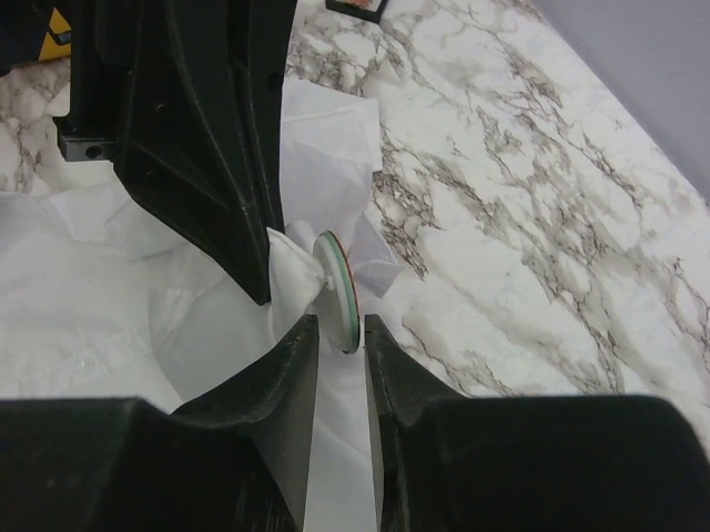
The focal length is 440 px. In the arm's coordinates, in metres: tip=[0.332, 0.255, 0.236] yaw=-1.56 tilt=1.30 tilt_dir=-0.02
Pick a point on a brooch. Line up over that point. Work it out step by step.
Brooch: pixel (338, 290)
Going straight down, the gripper lands at: (337, 335)
Gap right in the image ≈ 0.000 m
Gap up in the image ≈ 0.014 m
Image right, in the arm's axes = (cos(yaw), sin(yaw)) = (cos(-1.56), sin(-1.56)) = (0.011, -1.000)
Image up, in the arm's axes = (-sin(yaw), cos(yaw)) = (1.000, 0.011)
Move = gap right × image right + gap up × image up = 0.000 × (0.011, -1.000) + 0.014 × (1.000, 0.011) = (0.014, 0.000) m
Goal = tip + move = (0.332, 0.255) + (0.014, 0.000) = (0.346, 0.255) m
Length of the move = √(0.014² + 0.000²) = 0.014 m
Lined up before the move (within 0.02 m)? 0.014 < 0.02, so yes
